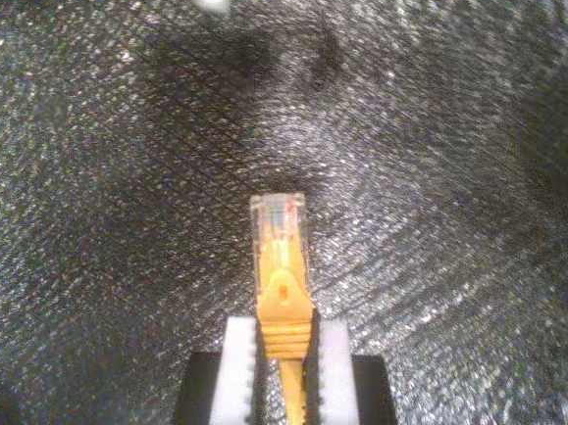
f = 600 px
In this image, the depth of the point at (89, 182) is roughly 0.353 meters.
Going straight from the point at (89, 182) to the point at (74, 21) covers 0.093 meters.
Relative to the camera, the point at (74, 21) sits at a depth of 0.346 meters.
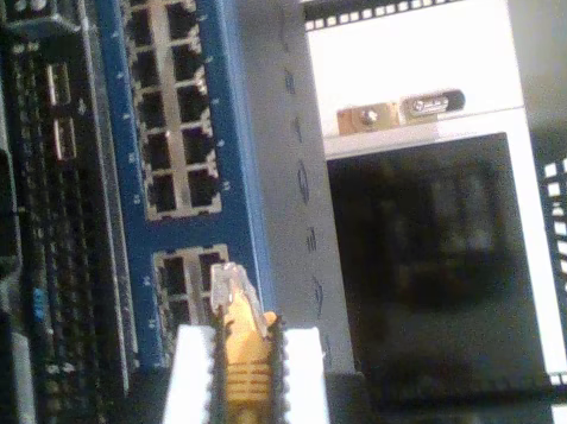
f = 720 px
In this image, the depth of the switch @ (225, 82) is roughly 0.239 meters.
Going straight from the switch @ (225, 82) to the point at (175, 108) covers 0.019 meters.
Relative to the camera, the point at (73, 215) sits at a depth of 0.237 meters.
